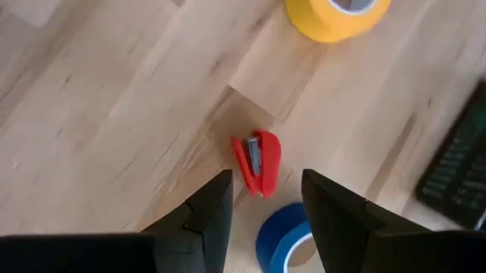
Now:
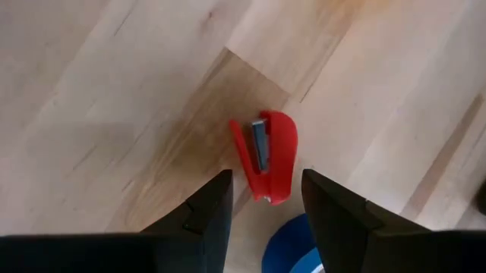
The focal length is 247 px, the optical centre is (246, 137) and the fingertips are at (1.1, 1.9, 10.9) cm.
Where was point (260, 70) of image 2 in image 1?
[253, 101]
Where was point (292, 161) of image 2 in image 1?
[277, 167]
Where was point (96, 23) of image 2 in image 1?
[139, 67]
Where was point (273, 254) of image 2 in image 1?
[265, 237]
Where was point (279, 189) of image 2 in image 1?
[268, 187]
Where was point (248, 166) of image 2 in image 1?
[246, 171]
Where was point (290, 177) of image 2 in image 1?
[276, 179]
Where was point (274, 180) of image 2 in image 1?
[265, 181]
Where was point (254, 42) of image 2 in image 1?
[249, 81]
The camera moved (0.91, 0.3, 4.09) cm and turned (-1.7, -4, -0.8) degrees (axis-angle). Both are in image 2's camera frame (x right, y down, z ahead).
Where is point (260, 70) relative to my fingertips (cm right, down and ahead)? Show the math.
Match in image 1: (253, 101)
Lens distortion: small
With the camera's turn undone = (253, 101) rotated by (1.7, 4, 0.8) degrees = (271, 94)
Shift in y = 94 - 70 = 24 px
Pixels from centre = 94 - 137 = -43 px
Depth = (focal length * move down - pixels from centre * move ahead) / shift = (247 * 0.3 - (-43) * 4.09) / 24 = (74.1 - (-175.87)) / 24 = 249.97 / 24 = 10.4 cm
Right of the camera = (x - centre x) * depth / focal length = (260 - 246) * 10.4 / 247 = 0.6 cm
Down from the camera = (y - centre y) * depth / focal length = (70 - 137) * 10.4 / 247 = -2.8 cm
From the fingertips = (right, down, depth) - fingertips = (0.6, -2.8, 10.4) - (1.1, 1.9, 10.9) = (-0.5, -4.7, -0.5) cm
Between the fingers? no
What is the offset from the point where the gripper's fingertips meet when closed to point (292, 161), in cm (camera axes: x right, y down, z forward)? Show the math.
Match in image 1: (277, 167)
Lens distortion: small
With the camera's turn undone = (277, 167) rotated by (1.7, 4, 0.8) degrees = (294, 160)
Shift in x = 294 - 292 = 2 px, too small to triangulate
Estimated depth: about 10.3 cm
Right of the camera = (x - centre x) * depth / focal length = (292 - 246) * 10.3 / 247 = 1.9 cm
Down from the camera = (y - centre y) * depth / focal length = (161 - 137) * 10.3 / 247 = 1.0 cm
From the fingertips = (right, down, depth) - fingertips = (1.9, 1.0, 10.3) - (1.1, 1.9, 10.9) = (0.8, -0.9, -0.6) cm
Between the fingers? maybe
